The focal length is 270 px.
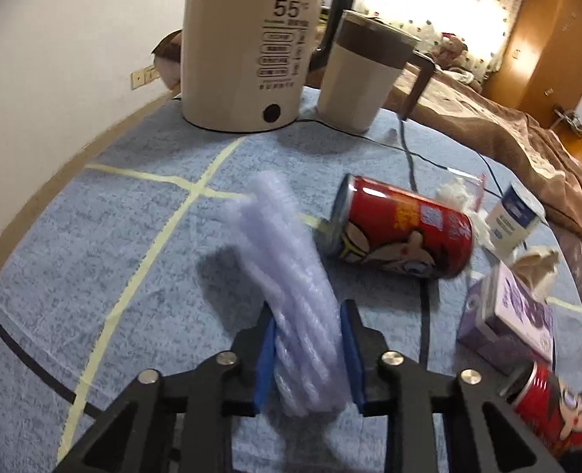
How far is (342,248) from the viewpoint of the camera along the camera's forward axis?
139mm

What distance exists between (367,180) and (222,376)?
11.8 centimetres

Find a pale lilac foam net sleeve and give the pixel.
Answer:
[282,253]

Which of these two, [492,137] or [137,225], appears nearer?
[137,225]

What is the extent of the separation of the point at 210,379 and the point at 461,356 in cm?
14.7

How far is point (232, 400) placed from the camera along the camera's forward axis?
0.06 metres

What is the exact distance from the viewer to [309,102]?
31.8cm

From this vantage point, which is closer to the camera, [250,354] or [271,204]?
[250,354]

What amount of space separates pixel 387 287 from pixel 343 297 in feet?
0.10

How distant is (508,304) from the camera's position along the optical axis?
4.51 inches

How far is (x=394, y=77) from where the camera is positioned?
0.23m

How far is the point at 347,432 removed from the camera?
0.10 meters

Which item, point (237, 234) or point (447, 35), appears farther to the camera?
point (447, 35)

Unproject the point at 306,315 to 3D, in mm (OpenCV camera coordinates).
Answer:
(6, 30, 99)

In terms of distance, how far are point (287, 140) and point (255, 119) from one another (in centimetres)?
3.9

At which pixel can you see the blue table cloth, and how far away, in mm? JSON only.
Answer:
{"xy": [97, 270], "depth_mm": 124}

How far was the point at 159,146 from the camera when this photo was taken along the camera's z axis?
20.6 centimetres

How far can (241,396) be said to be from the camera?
0.07 metres

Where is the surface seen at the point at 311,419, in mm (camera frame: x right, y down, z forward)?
(8, 84, 101)
